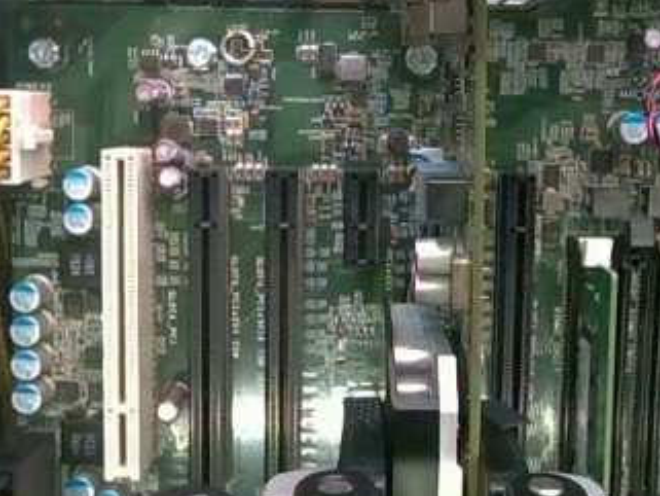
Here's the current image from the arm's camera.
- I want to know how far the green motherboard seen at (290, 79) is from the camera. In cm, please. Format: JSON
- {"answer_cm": 21.5}
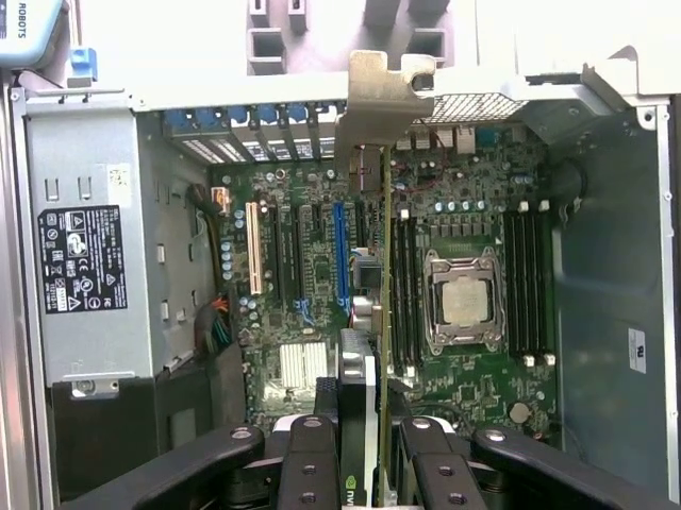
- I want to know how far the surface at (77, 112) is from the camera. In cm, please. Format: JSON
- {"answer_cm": 25.2}
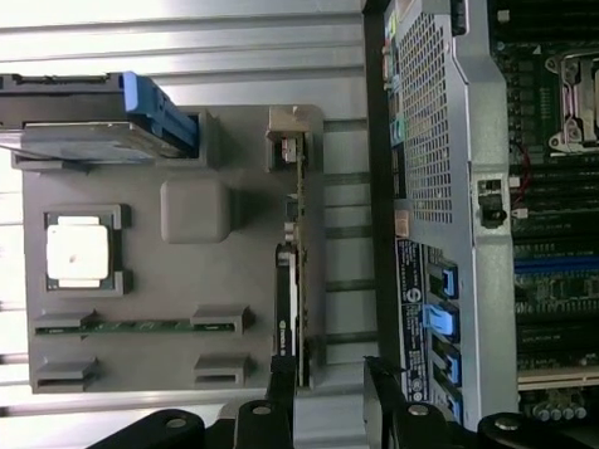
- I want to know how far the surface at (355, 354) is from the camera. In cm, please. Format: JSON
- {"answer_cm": 37.7}
